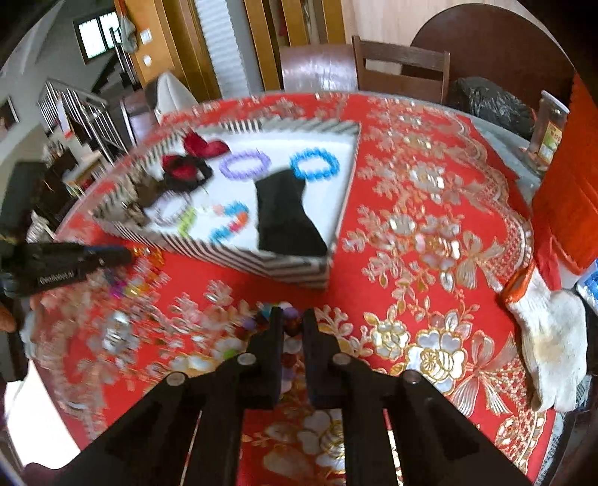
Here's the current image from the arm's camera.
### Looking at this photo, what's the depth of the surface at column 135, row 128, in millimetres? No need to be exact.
910 mm

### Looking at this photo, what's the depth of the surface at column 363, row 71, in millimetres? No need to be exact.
633 mm

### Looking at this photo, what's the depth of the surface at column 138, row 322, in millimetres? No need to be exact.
174 mm

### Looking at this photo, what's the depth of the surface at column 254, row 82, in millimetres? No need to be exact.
986 mm

